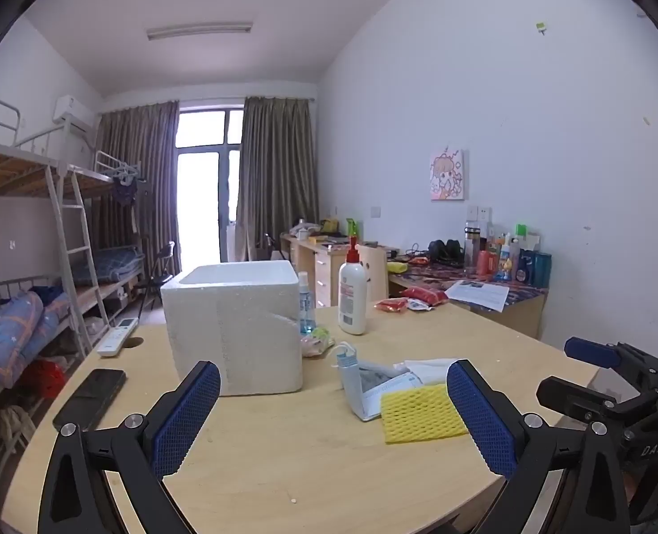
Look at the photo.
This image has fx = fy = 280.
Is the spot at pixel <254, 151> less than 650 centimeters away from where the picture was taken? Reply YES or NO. YES
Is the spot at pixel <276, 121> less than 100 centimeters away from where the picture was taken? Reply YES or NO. NO
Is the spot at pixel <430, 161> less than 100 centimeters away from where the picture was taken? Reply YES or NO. NO
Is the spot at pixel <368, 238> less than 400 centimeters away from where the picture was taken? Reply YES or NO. YES
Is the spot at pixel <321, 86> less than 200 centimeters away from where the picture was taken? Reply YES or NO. NO
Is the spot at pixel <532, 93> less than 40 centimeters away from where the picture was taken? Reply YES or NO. NO
